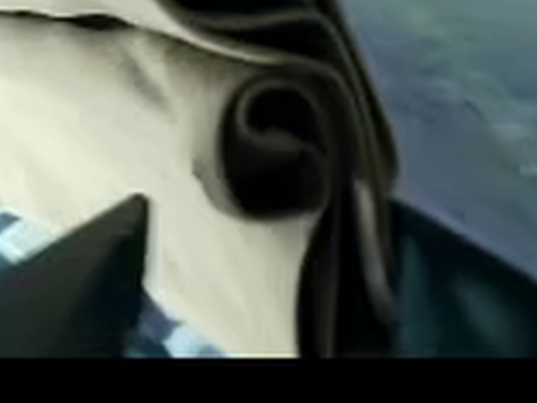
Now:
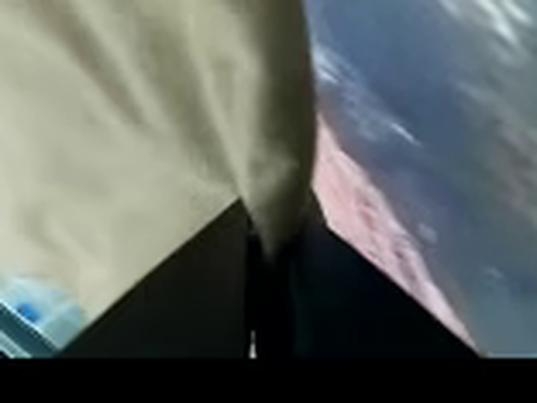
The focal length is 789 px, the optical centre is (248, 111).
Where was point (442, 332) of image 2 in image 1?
on the gripper
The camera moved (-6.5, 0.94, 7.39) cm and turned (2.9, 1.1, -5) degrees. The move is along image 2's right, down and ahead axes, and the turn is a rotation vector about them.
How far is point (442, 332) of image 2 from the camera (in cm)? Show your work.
Same point in image 1: it moves with the camera, so can't triangulate
Depth ≈ 12.9 cm
